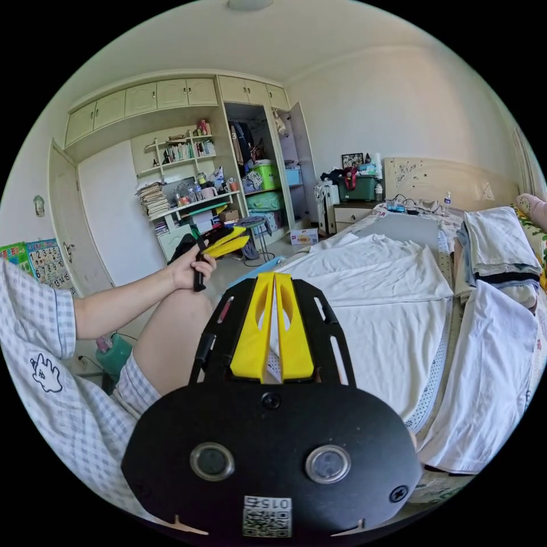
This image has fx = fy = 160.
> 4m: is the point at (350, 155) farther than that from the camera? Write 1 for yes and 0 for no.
0
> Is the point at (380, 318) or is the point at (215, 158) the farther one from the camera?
the point at (215, 158)
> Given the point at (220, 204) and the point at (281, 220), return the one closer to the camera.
the point at (220, 204)
